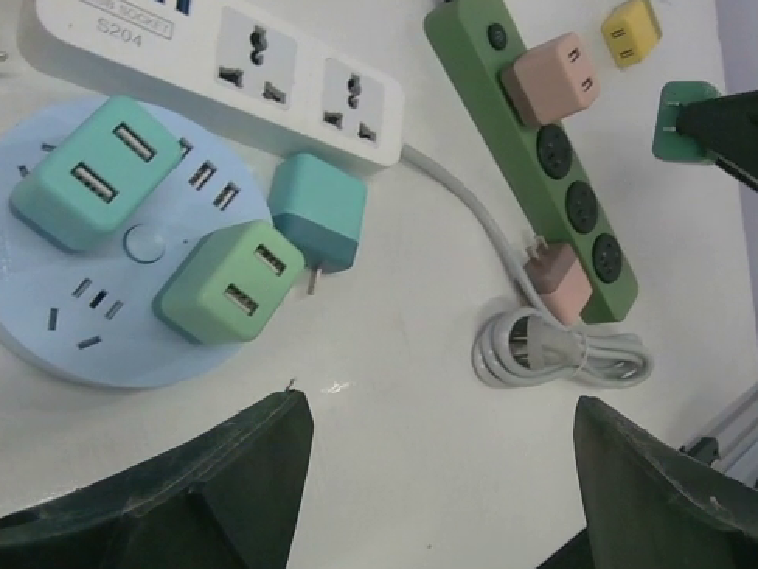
Input: If a sonar at the camera pinged, whose echo would come back first, the green power strip at (474, 36) or the teal plug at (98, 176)?
Output: the teal plug
Input: Suppose a person claims the teal plug is farther from the lens than the green power strip at (474, 36). Is that person wrong or right?
Output: wrong
Input: Starting at the white power strip at (132, 27) in the picture, which direction, right or left, leads horizontally to the green power strip at (474, 36)?
Output: right
Input: In the camera image, which way does the gripper travel when it goes straight from the teal plug over to the green power strip at (474, 36): right or left?
Output: right
Input: To slip past the teal plug without contact, should the gripper travel along the left or right part of the frame?
Output: right
